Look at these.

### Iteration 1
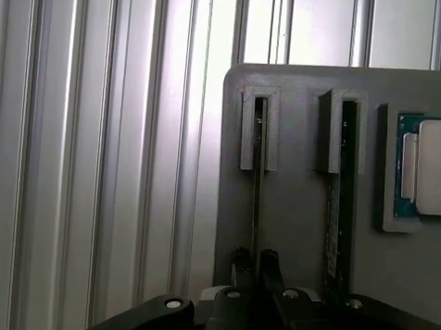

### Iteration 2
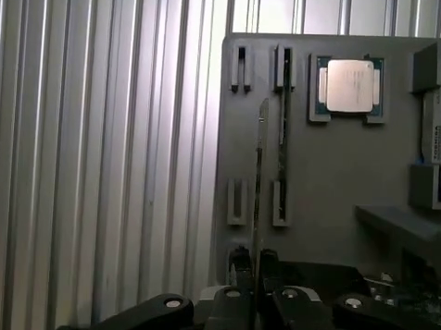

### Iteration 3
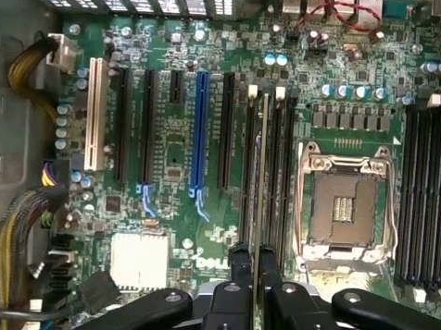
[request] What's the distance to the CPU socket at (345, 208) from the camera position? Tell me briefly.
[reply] About 28.5cm.
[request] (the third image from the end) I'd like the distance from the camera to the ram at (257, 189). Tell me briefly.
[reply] Estimated at 16.3cm.
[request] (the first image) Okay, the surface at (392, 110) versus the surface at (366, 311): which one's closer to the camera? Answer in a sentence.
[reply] The surface at (366, 311) is nearer the lens.
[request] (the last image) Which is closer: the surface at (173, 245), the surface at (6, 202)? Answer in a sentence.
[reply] The surface at (6, 202) is nearer the lens.
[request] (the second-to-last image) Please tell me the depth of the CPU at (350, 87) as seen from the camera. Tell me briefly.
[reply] Somewhere near 28.9cm.
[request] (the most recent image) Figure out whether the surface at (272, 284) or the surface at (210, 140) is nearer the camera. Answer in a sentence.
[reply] That would be the surface at (272, 284).
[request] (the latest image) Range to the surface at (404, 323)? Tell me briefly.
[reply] Approximately 8.9cm.
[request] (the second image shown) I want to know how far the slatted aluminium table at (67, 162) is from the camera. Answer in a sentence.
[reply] It's 31.9cm away.
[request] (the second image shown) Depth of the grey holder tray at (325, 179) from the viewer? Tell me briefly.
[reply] About 30.6cm.
